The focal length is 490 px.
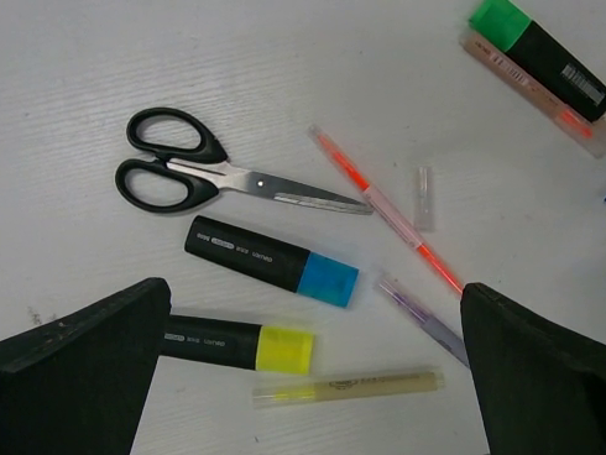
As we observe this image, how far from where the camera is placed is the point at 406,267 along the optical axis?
303 mm

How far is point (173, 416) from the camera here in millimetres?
301

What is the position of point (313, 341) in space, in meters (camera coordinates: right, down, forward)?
(0.007, 0.072, 0.302)

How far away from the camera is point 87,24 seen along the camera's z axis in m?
0.309

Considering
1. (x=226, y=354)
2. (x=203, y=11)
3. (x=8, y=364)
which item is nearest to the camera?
(x=8, y=364)

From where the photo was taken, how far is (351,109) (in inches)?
12.06

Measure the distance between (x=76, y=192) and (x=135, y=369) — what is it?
21.1cm

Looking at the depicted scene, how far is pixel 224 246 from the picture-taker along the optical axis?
0.291 meters

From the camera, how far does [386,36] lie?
1.009 ft

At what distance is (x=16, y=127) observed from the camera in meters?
0.307

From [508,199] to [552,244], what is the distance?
1.60 inches

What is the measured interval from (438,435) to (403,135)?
0.193 meters

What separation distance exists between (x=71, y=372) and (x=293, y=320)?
0.211 metres

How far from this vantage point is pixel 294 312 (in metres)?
0.303

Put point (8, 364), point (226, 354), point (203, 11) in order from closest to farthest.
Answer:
point (8, 364) < point (226, 354) < point (203, 11)

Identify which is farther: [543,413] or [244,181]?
[244,181]

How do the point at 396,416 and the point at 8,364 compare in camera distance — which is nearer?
the point at 8,364

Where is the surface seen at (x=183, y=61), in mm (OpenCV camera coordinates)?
(-74, -104, 308)

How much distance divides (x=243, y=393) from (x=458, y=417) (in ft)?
0.450

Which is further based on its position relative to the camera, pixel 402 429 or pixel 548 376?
pixel 402 429

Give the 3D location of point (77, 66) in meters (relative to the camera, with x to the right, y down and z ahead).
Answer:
(-0.140, -0.100, 0.308)

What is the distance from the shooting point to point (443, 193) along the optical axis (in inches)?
11.98

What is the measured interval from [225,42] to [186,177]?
0.089 metres
